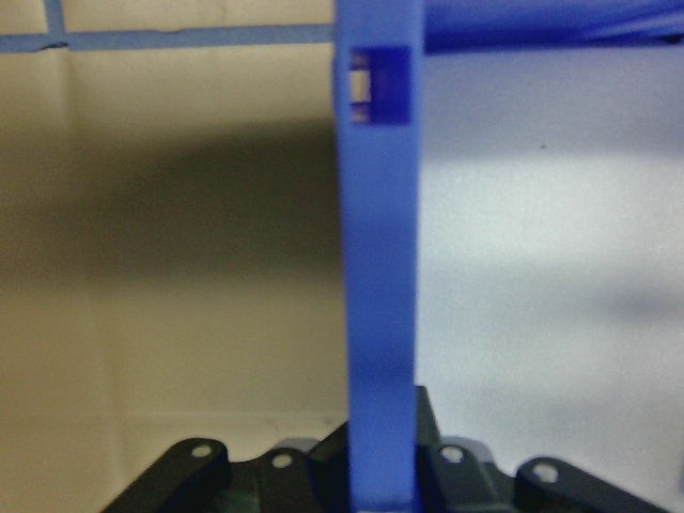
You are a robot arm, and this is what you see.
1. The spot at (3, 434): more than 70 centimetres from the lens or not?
No
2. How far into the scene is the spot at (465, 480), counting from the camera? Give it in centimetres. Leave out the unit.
10.5
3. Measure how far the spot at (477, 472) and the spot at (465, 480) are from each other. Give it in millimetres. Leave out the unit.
4
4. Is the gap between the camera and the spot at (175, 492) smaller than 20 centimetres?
Yes
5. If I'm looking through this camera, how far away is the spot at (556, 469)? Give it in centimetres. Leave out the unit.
10.4
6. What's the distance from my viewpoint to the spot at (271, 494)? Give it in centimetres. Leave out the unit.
9.9
